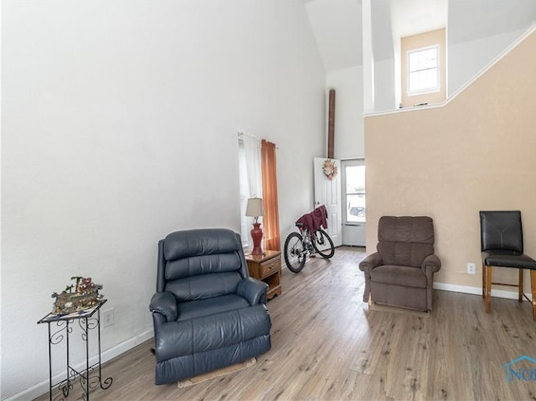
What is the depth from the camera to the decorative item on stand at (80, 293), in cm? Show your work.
Opposite edges: (53, 300), (103, 286)
True size across the view: about 34.9 cm
Size in pixels = sqrt((103 - 53)^2 + (300 - 286)^2) = 52 px
Focal length: about 270 px
Depth = focal length * true size / size in pixels = 270 * 34.9 / 52 = 181.2 cm
